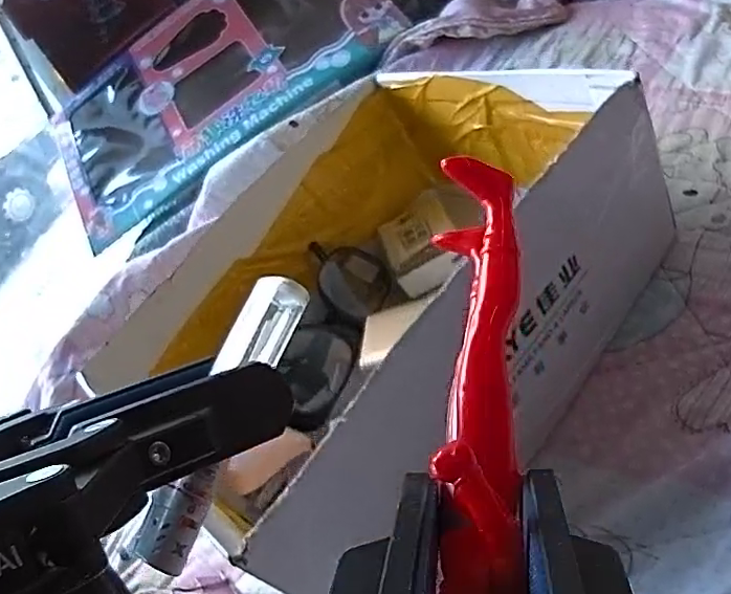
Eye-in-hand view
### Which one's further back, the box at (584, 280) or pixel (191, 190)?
Farther: pixel (191, 190)

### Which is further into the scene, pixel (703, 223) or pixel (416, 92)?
Pixel (416, 92).

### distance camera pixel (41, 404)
It's roughly 564 mm from the lens.

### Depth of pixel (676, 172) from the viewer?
It's about 417 mm away.

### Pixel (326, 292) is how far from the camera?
Maybe 443 mm.

